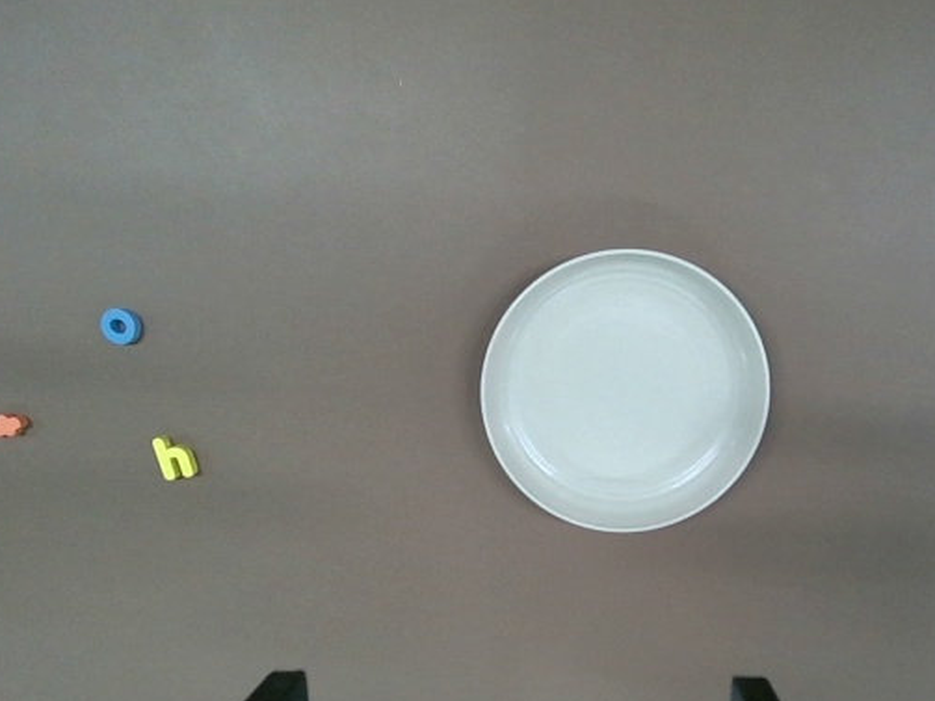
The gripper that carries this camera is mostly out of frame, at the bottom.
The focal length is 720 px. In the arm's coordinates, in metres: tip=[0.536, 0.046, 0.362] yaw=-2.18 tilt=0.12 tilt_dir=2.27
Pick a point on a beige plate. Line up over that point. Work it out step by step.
Beige plate: at (625, 393)
Where the gripper would land: (568, 397)
Error right in the image ≈ 0.041 m
Error up in the image ≈ 0.003 m
Image right, in the arm's axes = (cos(yaw), sin(yaw)) = (cos(-2.18), sin(-2.18)) = (-0.572, -0.820)
Image up, in the arm's axes = (-sin(yaw), cos(yaw)) = (0.820, -0.572)
Move = error right × image right + error up × image up = 0.041 × (-0.572, -0.820) + 0.003 × (0.820, -0.572) = (-0.021, -0.035) m
New position = tip + move = (0.536, 0.046) + (-0.021, -0.035) = (0.515, 0.011) m
Length of the move = √((-0.021)² + (-0.035)²) = 0.041 m
Lined up already (within 0.02 m)? 0.041 ≥ 0.02, so no
